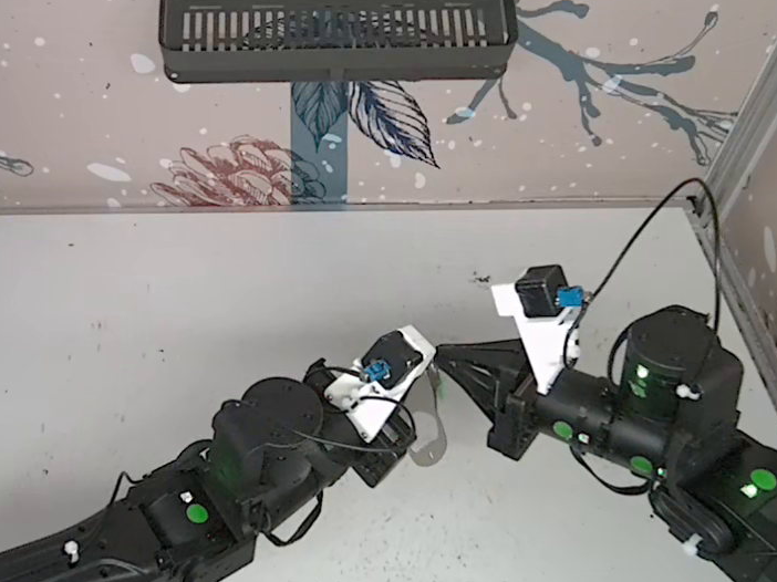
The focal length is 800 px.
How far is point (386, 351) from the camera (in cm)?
57.6
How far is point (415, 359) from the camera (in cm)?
58.2
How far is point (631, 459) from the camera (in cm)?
58.6
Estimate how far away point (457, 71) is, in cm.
95.1
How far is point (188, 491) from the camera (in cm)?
57.7
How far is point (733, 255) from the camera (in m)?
1.24
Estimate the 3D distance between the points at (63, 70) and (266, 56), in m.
0.28
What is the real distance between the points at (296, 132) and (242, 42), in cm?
16.9
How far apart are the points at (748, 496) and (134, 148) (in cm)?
94.5
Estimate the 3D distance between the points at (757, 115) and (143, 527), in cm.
103.4
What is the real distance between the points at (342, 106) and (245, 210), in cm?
23.9
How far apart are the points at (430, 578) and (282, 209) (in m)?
0.63
